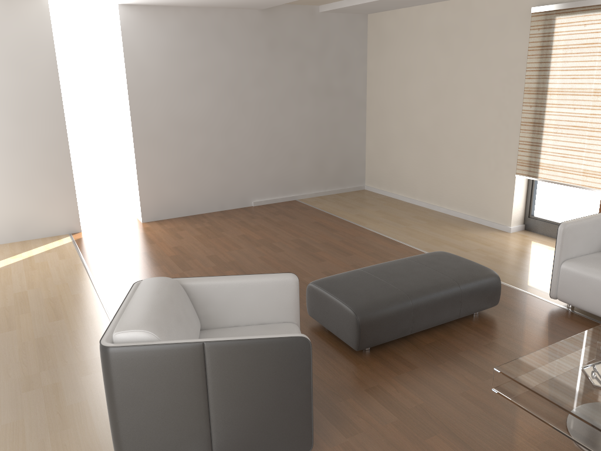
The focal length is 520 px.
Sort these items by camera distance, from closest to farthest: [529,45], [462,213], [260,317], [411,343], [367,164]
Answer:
[260,317] < [411,343] < [529,45] < [462,213] < [367,164]

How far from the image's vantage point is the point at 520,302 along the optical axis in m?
4.05

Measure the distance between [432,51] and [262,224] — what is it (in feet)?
9.73

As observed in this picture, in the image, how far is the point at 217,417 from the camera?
2.32m

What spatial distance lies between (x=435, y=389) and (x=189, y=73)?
4819mm

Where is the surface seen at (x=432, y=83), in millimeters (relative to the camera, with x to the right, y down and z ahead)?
(1638, -1761, 6441)

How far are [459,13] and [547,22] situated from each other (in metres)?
1.17

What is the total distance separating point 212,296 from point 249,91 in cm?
438

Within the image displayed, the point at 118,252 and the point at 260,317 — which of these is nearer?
the point at 260,317

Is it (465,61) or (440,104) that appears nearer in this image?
(465,61)

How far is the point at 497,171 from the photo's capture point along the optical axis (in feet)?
19.0

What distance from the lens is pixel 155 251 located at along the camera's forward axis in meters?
5.40

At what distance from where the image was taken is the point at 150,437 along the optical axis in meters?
2.32

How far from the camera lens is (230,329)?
115 inches

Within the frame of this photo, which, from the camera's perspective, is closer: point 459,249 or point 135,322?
point 135,322

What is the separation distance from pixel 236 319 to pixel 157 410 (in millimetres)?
778

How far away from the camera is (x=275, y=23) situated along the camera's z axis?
6.68m

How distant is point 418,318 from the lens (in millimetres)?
3430

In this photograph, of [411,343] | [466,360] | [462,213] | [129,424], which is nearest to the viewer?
[129,424]

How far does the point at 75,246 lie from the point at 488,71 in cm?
487

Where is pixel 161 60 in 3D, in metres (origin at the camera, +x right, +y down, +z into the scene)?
(-1.63, -1.93, 6.10)

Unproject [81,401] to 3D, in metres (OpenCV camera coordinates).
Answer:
(-1.23, 0.99, 2.92)

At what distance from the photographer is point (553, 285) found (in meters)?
3.91
